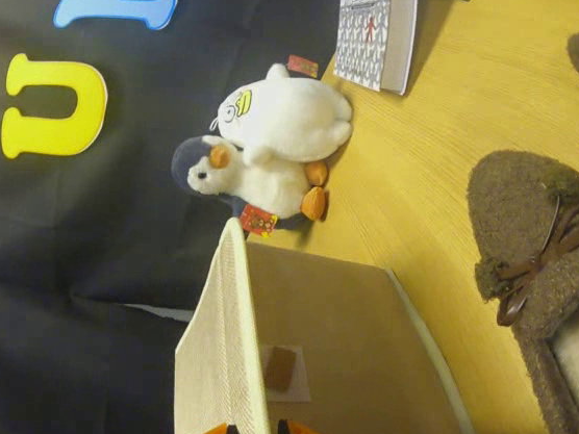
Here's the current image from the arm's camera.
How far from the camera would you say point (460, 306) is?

Looks like 25.7 centimetres.

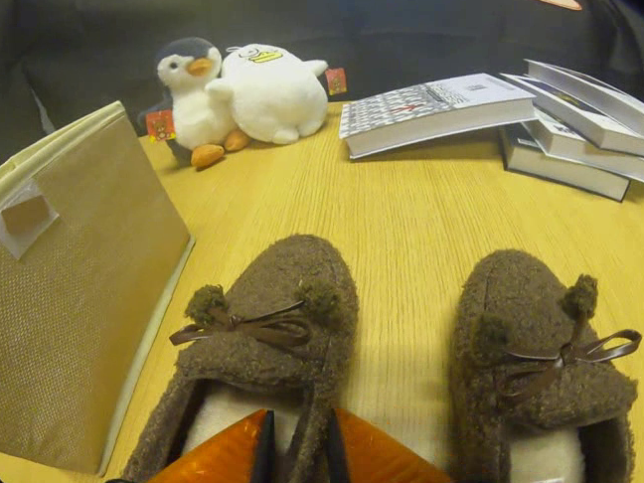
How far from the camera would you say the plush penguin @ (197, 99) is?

Looks like 40.9 centimetres.

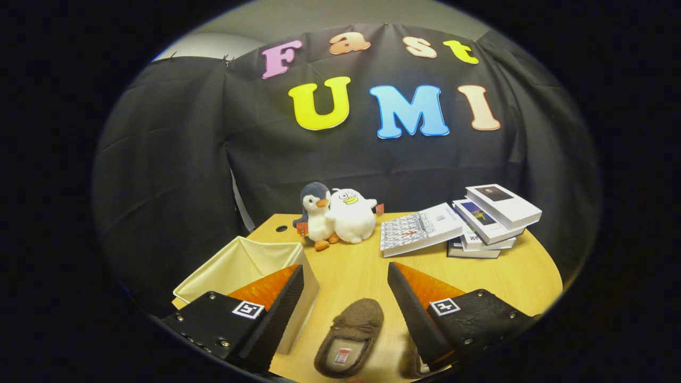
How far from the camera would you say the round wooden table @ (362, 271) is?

Looks like 43.5 centimetres.

